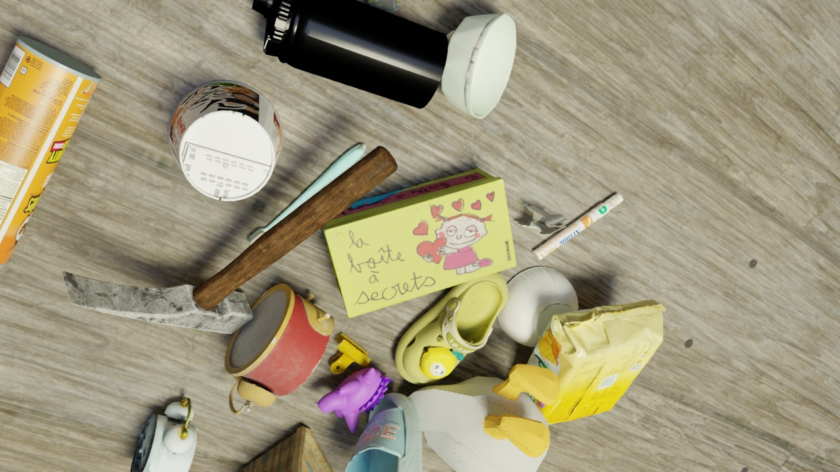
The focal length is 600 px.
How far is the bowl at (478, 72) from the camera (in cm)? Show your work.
Opposite edges: (494, 13), (477, 118)
Physical size ≈ 12.1 cm
Size in the image = √((494 − 477)² + (118 − 13)²) = 106 px
Depth = focal length × physical size / size in the image = 600 × 12.1 / 106 = 68.5 cm
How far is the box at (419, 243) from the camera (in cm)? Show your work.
Opposite edges: (332, 266), (508, 212)
Physical size ≈ 22.4 cm
Size in the image = √((508 − 332)² + (266 − 212)²) = 184 px
Depth = focal length × physical size / size in the image = 600 × 22.4 / 184 = 73.0 cm
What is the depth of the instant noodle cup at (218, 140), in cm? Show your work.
Opposite edges: (224, 79), (224, 201)
Physical size ≈ 12.5 cm
Size in the image = 201 − 79 = 122 px
Depth = focal length × physical size / size in the image = 600 × 12.5 / 122 = 61.5 cm
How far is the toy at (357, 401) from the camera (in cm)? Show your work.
Opposite edges: (376, 369), (336, 415)
Physical size ≈ 8.0 cm
Size in the image = √((376 − 336)² + (415 − 369)²) = 61 px
Depth = focal length × physical size / size in the image = 600 × 8.0 / 61 = 78.7 cm
